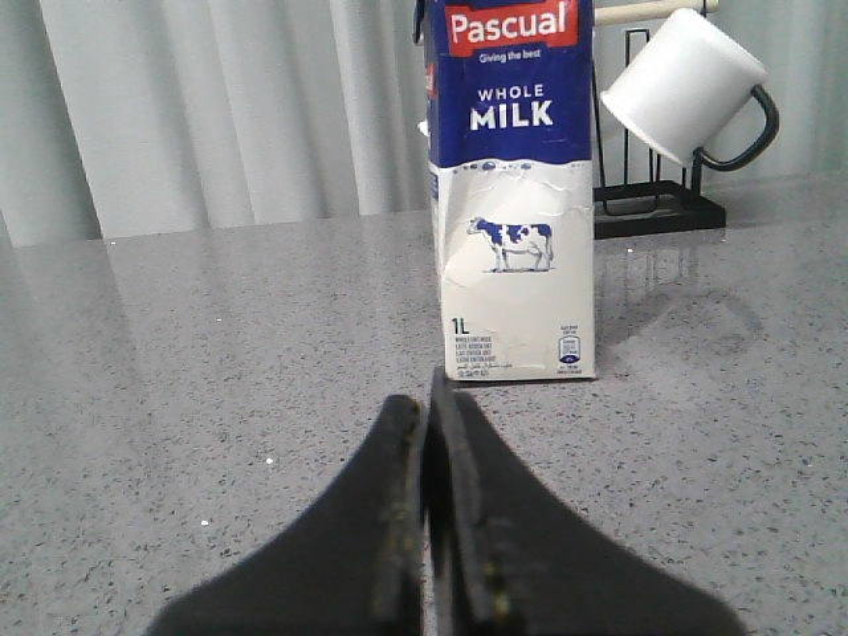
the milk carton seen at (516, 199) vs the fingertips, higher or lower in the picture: higher
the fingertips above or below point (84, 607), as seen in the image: above
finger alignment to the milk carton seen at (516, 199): right: 45 millimetres, up: 7 millimetres
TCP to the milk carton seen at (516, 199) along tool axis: 195 millimetres
